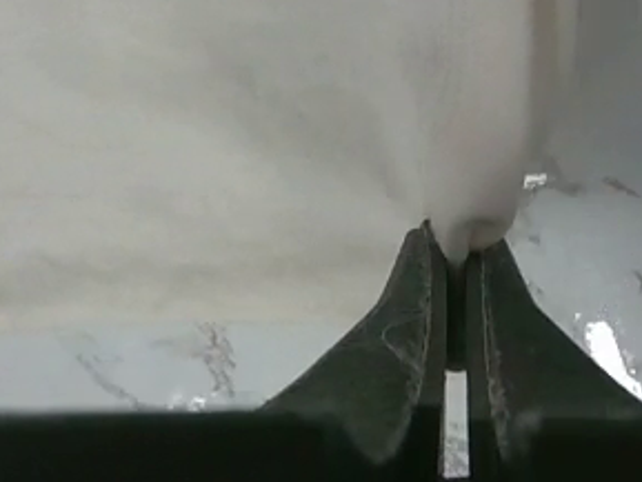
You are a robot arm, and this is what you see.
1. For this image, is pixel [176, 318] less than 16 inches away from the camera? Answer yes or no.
yes
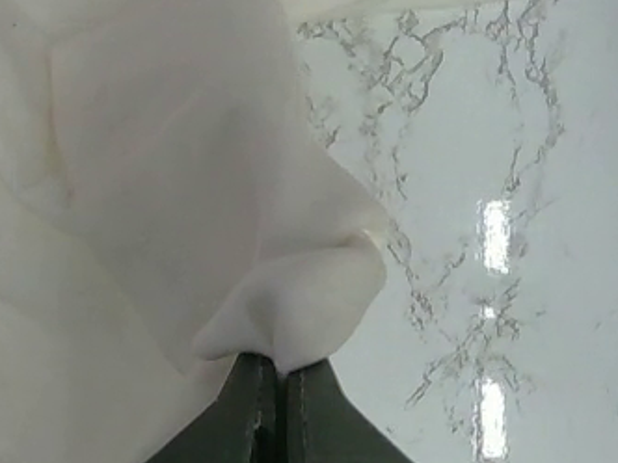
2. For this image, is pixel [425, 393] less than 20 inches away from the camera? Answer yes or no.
yes
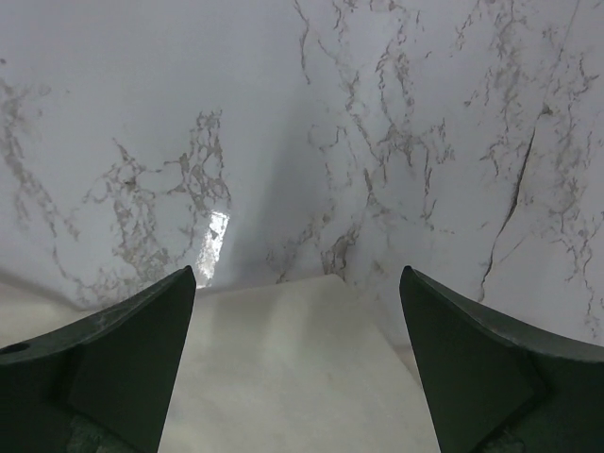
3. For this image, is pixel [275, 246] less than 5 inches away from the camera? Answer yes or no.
no
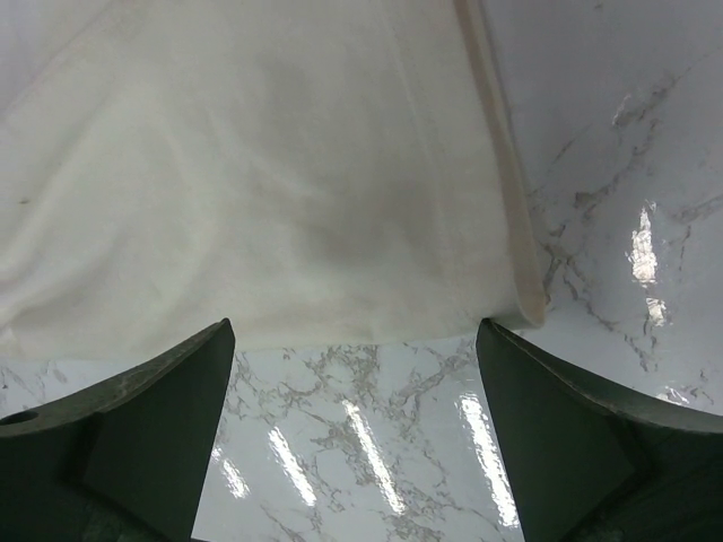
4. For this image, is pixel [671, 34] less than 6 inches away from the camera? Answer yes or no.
yes
